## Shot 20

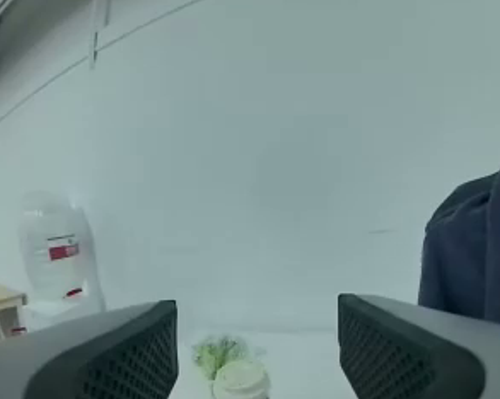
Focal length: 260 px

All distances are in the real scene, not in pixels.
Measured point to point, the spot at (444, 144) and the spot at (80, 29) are 200.5 cm apart.
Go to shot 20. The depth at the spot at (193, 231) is 98.8 cm.
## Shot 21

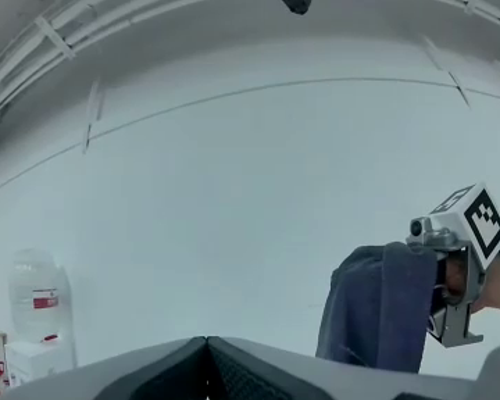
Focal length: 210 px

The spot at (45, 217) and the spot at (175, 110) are 114.7 cm apart.
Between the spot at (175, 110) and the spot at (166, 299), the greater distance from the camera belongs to the spot at (175, 110).
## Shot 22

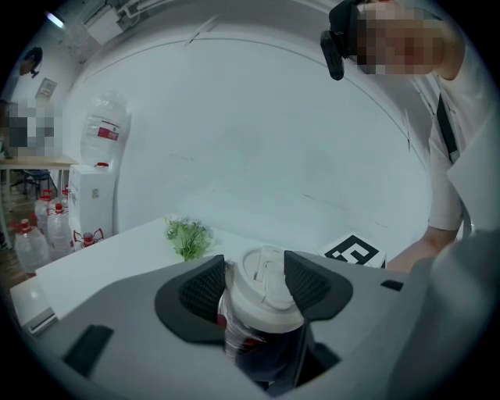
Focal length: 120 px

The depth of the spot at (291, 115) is 58.9 cm.
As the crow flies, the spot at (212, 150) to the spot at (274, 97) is 49.5 cm.
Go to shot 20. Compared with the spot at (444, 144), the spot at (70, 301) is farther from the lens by 36.6 cm.
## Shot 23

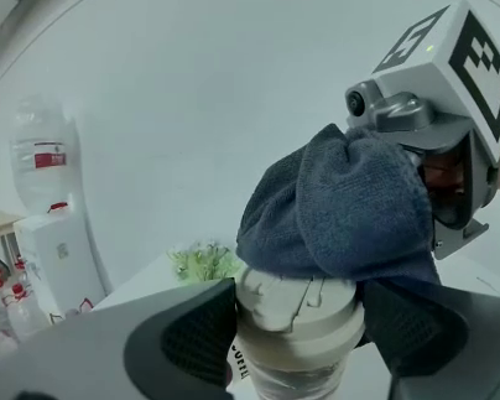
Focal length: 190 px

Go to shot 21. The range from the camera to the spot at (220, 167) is 99.8 cm.
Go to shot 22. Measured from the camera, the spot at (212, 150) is 59.3 cm away.
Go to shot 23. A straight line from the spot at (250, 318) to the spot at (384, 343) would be 6.2 cm long.
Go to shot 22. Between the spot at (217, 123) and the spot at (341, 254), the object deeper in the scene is the spot at (217, 123).
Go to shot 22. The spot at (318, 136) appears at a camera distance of 60.8 cm.
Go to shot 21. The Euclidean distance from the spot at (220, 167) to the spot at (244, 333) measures 75.0 cm.
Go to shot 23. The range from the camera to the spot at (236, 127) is 61.3 cm.
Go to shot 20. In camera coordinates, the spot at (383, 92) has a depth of 74.5 cm.
